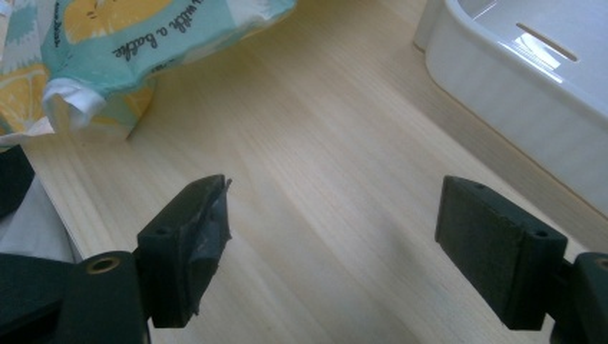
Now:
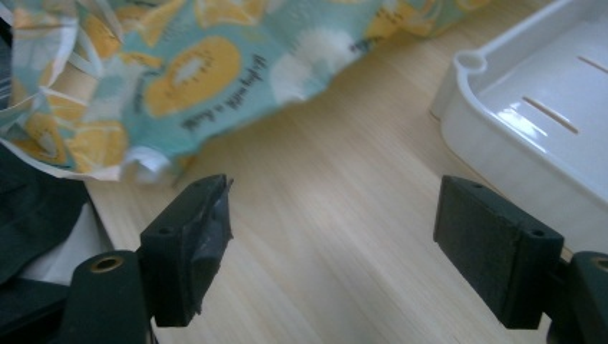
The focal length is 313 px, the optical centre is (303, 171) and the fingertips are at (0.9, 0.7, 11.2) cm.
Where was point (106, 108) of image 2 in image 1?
[25, 49]
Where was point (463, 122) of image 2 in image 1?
[450, 46]
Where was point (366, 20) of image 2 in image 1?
out of view
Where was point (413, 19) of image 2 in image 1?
out of view
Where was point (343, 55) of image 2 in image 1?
out of view
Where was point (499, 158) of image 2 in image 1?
[491, 86]
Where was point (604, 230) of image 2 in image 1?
[606, 157]
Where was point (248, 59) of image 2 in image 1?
out of view
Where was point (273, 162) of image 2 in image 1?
[237, 106]
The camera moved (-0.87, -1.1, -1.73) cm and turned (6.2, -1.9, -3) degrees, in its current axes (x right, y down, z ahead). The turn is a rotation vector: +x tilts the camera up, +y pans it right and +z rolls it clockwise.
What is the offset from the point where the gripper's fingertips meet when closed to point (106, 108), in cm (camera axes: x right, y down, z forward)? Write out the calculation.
Same point in image 1: (25, 49)
Lens distortion: small
Without the rotation = (25, 49) rotated by (-6.2, 1.9, 3) degrees = (58, 76)
Parallax in x = 58 − 106 = -48 px
Pixels from centre = 58 − 303 = -245 px
Depth = (focal length × move right − pixels from centre × move ahead) ÷ parallax = (313 × (-0.87) − (-245) × (-1.73)) ÷ (-48) = (-272.31 − 423.85) ÷ (-48) = -696.16 ÷ (-48) = 14.5 cm
Right of the camera = (x − centre x) × depth ÷ focal length = (106 − 303) × 14.5 ÷ 313 = -9.1 cm
Down from the camera = (y − centre y) × depth ÷ focal length = (108 − 171) × 14.5 ÷ 313 = -2.9 cm
Offset = (right, down, depth) − fingertips = (-9.1, -2.9, 14.5) − (0.9, 0.7, 11.2) = (-10.0, -3.6, 3.3) cm
Between the fingers? no
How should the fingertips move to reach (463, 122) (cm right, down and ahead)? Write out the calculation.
Same point in image 1: (450, 46)
Lens distortion: small
Without the rotation = (450, 46) rotated by (-6.2, 1.9, 3) degrees = (463, 90)
Parallax in y = 90 − 122 = -32 px
Pixels from centre = 90 − 171 = -81 px
Depth = (focal length × move down − pixels from centre × move ahead) ÷ parallax = (313 × (-1.1) − (-81) × (-1.73)) ÷ (-32) = (-344.3 − 140.13) ÷ (-32) = -484.43 ÷ (-32) = 15.1 cm
Right of the camera = (x − centre x) × depth ÷ focal length = (463 − 303) × 15.1 ÷ 313 = 7.7 cm
Down from the camera = (y − centre y) × depth ÷ focal length = (122 − 171) × 15.1 ÷ 313 = -2.4 cm
Offset = (right, down, depth) − fingertips = (7.7, -2.4, 15.1) − (0.9, 0.7, 11.2) = (6.8, -3.1, 3.9) cm
Between the fingers? no
